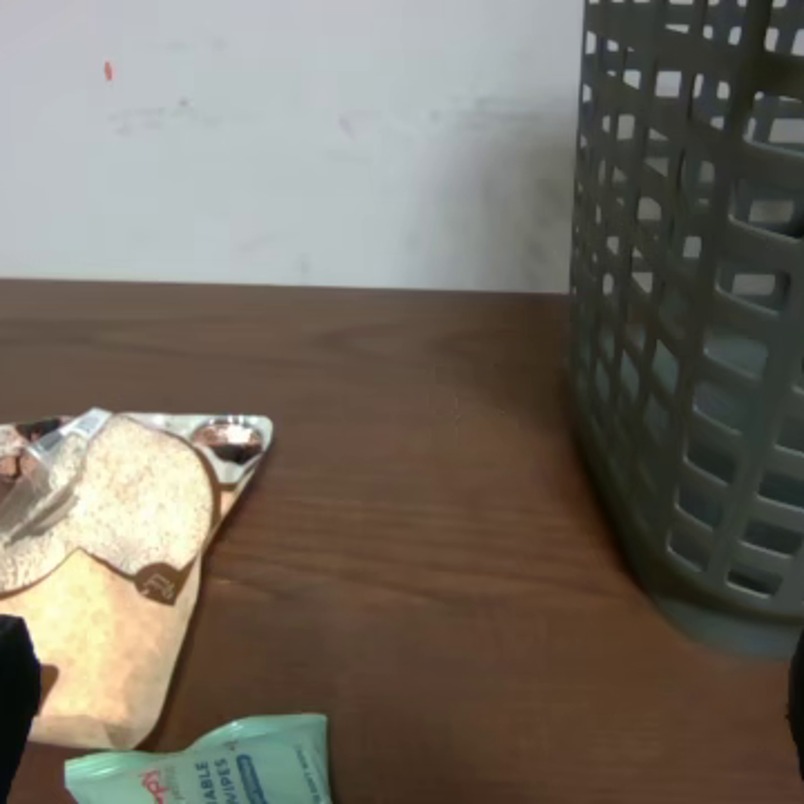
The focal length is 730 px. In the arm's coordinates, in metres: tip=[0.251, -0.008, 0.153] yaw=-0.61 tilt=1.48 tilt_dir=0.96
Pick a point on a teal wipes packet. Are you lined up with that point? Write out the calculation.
Teal wipes packet: pixel (255, 762)
Spot straight below the gripper: below the image
Offset right in the image ≈ -0.033 m
Offset up in the image ≈ 0.071 m
Image right, in the arm's axes = (cos(yaw), sin(yaw)) = (cos(-0.61), sin(-0.61)) = (0.820, -0.573)
Image up, in the arm's axes = (-sin(yaw), cos(yaw)) = (0.573, 0.820)
Move = offset right · image right + offset up · image up = -0.033 · (0.820, -0.573) + 0.071 · (0.573, 0.820) = (0.014, 0.077) m
Target = tip + move = (0.251, -0.008) + (0.014, 0.077) = (0.265, 0.069) m
Length of the move = √(0.014² + 0.077²) = 0.078 m
Lined up (within 0.02 m)? 0.078 ≥ 0.02, so no
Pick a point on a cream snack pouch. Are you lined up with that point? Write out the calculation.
Cream snack pouch: pixel (77, 561)
Spot straight below the gripper: below the image
Offset right in the image ≈ -0.124 m
Offset up in the image ≈ 0.165 m
Image right, in the arm's axes = (cos(yaw), sin(yaw)) = (cos(-0.61), sin(-0.61)) = (0.820, -0.573)
Image up, in the arm's axes = (-sin(yaw), cos(yaw)) = (0.573, 0.820)
Move = offset right · image right + offset up · image up = -0.124 · (0.820, -0.573) + 0.165 · (0.573, 0.820) = (-0.007, 0.206) m
Target = tip + move = (0.251, -0.008) + (-0.007, 0.206) = (0.244, 0.198) m
Length of the move = √((-0.007)² + 0.206²) = 0.206 m
Lined up (within 0.02 m)? 0.206 ≥ 0.02, so no
